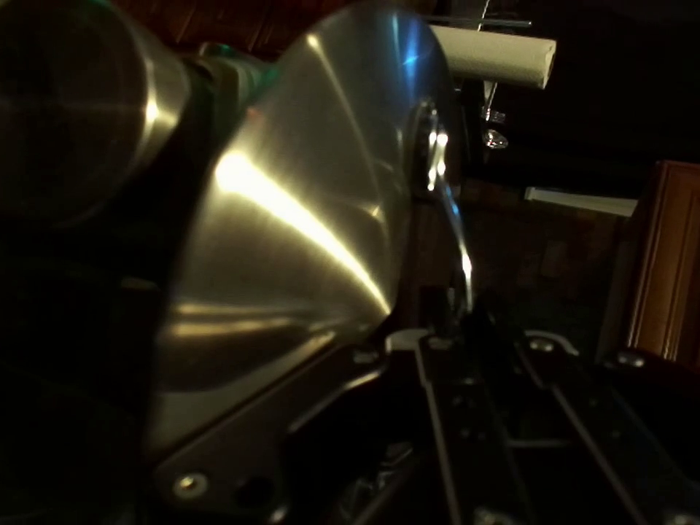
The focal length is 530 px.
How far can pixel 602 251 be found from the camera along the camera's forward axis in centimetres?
121.5

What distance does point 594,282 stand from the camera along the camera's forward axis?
3.926 feet

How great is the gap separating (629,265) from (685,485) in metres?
0.970

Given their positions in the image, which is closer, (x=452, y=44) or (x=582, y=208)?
(x=452, y=44)

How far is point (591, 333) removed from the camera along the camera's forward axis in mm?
1160

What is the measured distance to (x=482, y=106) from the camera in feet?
3.593

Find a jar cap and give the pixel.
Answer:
[57, 117]

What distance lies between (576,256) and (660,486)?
1255 millimetres

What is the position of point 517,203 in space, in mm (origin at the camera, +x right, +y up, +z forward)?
(418, 148, 1329)

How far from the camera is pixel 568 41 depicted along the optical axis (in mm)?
1369

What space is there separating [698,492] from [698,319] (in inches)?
34.79

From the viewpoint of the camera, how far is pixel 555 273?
1235 mm

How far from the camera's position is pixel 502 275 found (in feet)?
4.188

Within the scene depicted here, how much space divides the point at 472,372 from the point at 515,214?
50.18 inches

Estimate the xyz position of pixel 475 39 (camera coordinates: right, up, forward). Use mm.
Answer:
(223, 396, 945)

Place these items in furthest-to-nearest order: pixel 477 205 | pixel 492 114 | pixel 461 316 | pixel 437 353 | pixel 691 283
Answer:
pixel 477 205
pixel 492 114
pixel 691 283
pixel 461 316
pixel 437 353

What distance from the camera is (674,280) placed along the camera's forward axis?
0.837m

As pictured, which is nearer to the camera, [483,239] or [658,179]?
[658,179]
